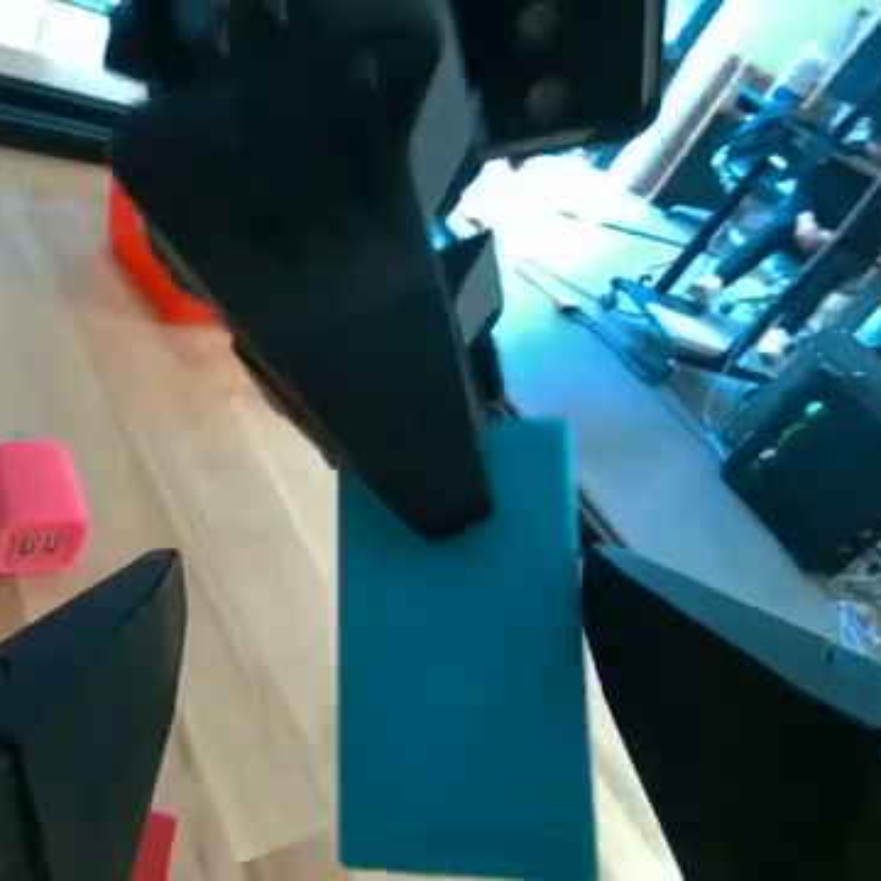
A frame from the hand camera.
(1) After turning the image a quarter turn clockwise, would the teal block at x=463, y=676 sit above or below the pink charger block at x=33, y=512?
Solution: below
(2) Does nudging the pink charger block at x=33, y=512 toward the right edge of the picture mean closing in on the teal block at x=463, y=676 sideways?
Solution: yes
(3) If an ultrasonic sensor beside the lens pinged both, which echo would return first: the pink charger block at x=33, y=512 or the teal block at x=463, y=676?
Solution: the teal block
